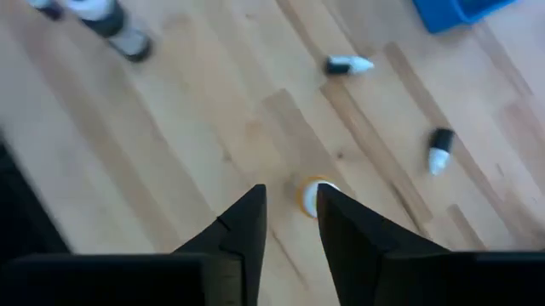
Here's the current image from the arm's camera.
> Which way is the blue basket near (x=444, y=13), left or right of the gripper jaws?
Relative to the end effector, the blue basket near (x=444, y=13) falls on the right.
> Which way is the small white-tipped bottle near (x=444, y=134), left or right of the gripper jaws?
Relative to the end effector, the small white-tipped bottle near (x=444, y=134) falls on the right.
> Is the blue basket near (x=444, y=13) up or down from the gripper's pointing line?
In the tool frame, the vertical direction toward the blue basket near (x=444, y=13) is up.
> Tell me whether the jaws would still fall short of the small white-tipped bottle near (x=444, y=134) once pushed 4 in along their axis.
yes
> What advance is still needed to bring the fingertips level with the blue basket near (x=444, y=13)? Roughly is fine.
Counting only the direction the gripper points, the blue basket near (x=444, y=13) is ahead of the jaw tips by 20 cm.
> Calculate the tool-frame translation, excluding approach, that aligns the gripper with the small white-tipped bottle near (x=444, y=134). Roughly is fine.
The in-plane displacement from the gripper axis to the small white-tipped bottle near (x=444, y=134) amounts to 17 cm right and 3 cm down.
